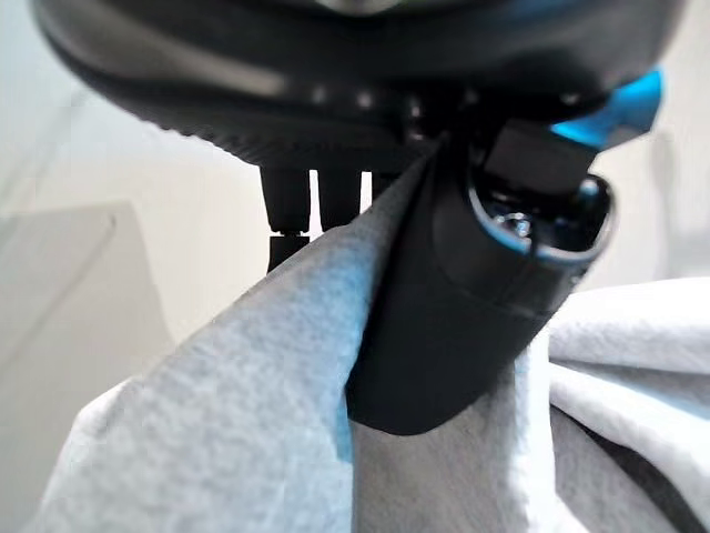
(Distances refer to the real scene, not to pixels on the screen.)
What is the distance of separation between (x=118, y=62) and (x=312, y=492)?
0.068 meters

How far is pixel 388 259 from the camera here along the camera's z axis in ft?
0.234

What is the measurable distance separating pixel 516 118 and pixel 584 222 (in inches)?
0.83

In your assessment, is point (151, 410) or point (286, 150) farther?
point (286, 150)

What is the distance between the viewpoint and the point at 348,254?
2.57 inches

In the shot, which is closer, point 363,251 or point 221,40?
point 221,40

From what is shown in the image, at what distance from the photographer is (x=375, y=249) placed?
6.9 cm

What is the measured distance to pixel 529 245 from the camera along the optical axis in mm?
54

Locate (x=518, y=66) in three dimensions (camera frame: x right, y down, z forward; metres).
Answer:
(0.021, -0.030, 0.048)

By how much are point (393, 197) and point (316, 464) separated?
0.173ft

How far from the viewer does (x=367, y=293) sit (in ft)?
0.216

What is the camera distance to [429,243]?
0.061 metres

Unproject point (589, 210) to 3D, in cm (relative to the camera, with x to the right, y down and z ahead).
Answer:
(3.8, -1.2, 5.8)

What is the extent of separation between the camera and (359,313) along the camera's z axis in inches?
2.50

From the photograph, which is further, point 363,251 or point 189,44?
point 363,251

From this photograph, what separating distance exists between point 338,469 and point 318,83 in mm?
59

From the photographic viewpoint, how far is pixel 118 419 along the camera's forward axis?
0.146 ft

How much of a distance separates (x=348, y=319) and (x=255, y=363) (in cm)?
1.8

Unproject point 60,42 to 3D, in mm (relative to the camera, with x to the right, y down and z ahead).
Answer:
(-44, -34, 47)

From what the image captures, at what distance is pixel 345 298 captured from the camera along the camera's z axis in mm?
62
